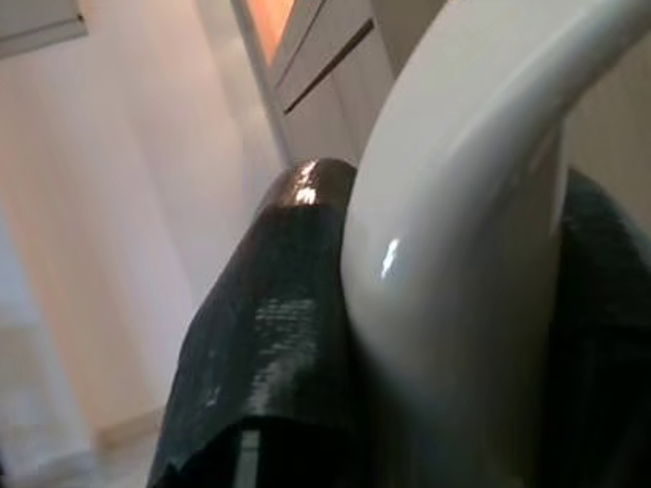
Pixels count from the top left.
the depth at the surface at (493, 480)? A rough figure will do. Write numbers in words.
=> Seven centimetres.
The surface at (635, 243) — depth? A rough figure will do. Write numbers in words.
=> Six centimetres.
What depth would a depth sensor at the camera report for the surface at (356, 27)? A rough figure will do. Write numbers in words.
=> One hundred five centimetres.
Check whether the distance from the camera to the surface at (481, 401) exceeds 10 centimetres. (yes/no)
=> No.
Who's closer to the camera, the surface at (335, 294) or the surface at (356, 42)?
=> The surface at (335, 294).
